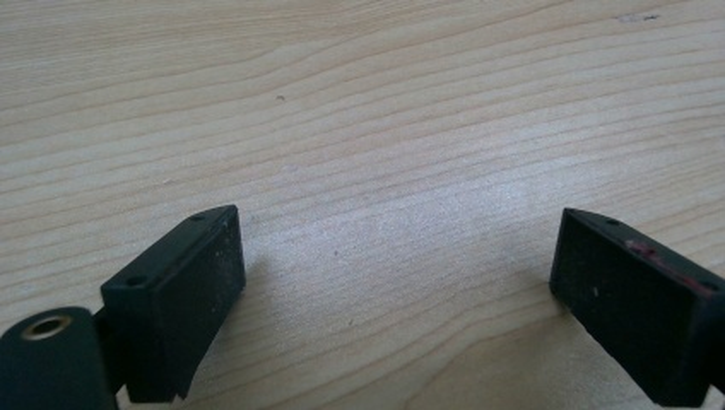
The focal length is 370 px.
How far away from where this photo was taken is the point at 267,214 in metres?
0.115

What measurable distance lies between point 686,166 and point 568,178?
41mm

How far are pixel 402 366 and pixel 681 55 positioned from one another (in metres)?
0.162

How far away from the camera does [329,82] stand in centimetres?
13.8

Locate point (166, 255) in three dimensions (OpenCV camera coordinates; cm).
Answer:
(-3.5, 0.9, 6.7)

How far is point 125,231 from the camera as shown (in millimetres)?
112

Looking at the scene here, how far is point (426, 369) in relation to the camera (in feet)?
0.317

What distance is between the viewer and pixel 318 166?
0.400 ft

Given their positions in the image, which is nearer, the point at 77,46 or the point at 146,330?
the point at 146,330

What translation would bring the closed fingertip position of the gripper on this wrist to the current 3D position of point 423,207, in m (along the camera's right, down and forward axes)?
(0.009, -0.006, 0.003)

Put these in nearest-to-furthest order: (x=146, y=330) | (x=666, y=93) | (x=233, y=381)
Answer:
(x=146, y=330)
(x=233, y=381)
(x=666, y=93)

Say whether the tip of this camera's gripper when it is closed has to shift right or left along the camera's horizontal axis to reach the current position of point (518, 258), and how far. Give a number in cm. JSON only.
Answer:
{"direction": "right", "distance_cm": 3.6}

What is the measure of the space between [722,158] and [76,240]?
0.689 feet

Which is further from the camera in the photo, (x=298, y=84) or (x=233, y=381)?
(x=298, y=84)

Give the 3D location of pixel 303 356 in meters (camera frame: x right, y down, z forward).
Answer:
(-0.015, 0.040, 0.098)

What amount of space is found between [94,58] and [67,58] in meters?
0.010

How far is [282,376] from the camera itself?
96 mm

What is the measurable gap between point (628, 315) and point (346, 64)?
11.8 centimetres

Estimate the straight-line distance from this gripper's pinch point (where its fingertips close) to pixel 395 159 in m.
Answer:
0.024

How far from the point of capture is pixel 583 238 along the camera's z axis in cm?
7.9

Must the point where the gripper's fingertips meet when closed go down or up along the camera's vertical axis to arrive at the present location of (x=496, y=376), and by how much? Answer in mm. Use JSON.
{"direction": "down", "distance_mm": 38}

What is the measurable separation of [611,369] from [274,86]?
0.137 meters

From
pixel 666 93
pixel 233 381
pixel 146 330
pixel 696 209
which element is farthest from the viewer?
pixel 666 93

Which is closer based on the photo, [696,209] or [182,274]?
[182,274]

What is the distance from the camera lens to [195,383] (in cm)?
9.5

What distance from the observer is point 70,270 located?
107 millimetres

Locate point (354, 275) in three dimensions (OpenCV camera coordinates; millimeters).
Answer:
(-2, 21, 107)
